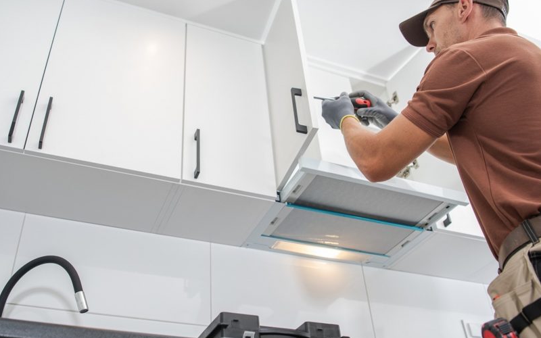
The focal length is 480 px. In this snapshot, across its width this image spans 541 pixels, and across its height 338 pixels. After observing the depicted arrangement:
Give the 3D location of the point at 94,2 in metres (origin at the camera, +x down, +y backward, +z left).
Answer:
(-0.65, -1.85, 0.69)

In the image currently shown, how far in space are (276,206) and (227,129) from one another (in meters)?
0.34

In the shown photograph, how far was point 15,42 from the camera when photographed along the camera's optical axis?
159cm

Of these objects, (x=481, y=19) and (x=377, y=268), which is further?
(x=377, y=268)

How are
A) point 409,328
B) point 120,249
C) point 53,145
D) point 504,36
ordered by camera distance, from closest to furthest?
1. point 504,36
2. point 53,145
3. point 120,249
4. point 409,328

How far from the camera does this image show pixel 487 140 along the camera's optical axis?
109 cm

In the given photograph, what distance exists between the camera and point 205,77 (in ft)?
6.16

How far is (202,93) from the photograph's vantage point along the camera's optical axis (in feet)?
5.97

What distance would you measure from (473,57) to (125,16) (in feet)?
4.33

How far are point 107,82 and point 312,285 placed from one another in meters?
1.14

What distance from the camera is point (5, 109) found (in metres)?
1.42

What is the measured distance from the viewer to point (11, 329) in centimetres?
88

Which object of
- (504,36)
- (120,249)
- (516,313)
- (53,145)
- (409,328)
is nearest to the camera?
(516,313)

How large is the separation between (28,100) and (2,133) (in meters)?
0.16

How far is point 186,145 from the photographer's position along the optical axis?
164cm

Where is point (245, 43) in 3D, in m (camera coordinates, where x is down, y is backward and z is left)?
(-0.55, -2.11, 0.11)

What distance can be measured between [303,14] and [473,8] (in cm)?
89

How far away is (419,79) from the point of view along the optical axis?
90.4 inches

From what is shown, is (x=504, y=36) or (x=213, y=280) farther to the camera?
(x=213, y=280)

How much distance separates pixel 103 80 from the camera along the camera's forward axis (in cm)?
165

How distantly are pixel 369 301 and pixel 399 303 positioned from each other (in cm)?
16

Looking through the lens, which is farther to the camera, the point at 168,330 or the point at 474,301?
the point at 474,301

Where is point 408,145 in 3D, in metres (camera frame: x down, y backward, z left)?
(-0.05, -1.13, -0.32)
